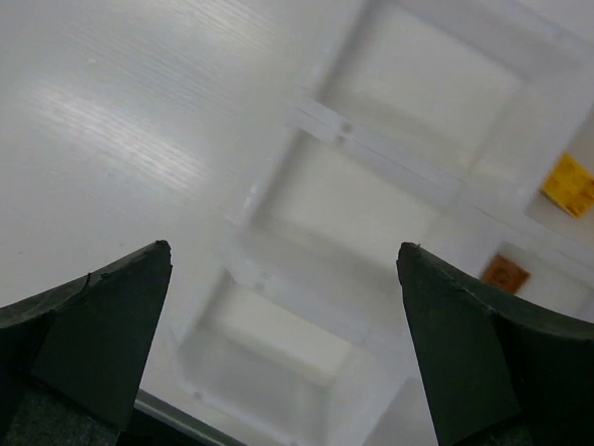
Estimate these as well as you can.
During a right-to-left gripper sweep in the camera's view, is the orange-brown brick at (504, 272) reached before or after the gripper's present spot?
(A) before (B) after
(A)
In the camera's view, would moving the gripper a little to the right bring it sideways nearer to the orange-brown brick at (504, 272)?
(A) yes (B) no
(A)
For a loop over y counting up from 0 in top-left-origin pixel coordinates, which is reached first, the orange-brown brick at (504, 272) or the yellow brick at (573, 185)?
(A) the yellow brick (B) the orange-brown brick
(A)
